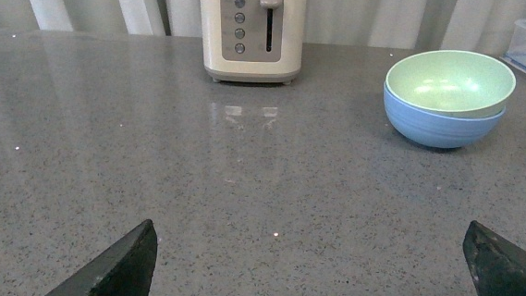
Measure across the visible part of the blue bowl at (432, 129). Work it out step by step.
Actual size ≈ 10.7 cm
Edges: (386, 110), (488, 132)
Size in pixels = sqrt((488 - 386)^2 + (132 - 110)^2) = 104 px
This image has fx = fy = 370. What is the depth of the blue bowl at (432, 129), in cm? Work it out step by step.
Depth = focal length * actual size / size in pixels = 370 * 10.7 / 104 = 38.1 cm
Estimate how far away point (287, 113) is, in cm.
49.9
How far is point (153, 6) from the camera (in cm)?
76.2
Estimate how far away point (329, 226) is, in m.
0.31
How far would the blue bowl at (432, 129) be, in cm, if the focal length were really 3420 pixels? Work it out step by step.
Depth = focal length * actual size / size in pixels = 3420 * 10.7 / 104 = 351.9 cm
